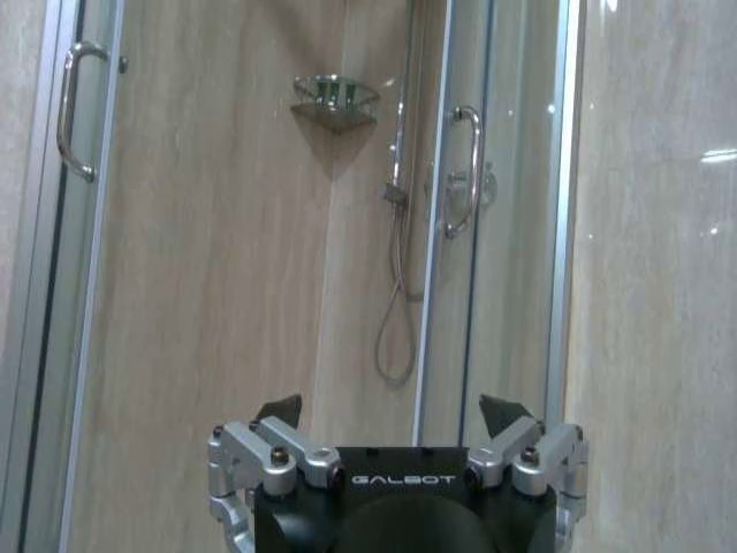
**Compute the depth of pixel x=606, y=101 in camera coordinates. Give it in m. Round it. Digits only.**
0.83

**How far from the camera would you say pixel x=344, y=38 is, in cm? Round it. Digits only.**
145

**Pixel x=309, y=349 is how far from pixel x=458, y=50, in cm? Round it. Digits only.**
101

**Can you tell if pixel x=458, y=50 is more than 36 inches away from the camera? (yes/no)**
No

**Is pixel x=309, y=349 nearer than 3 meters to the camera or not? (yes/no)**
Yes

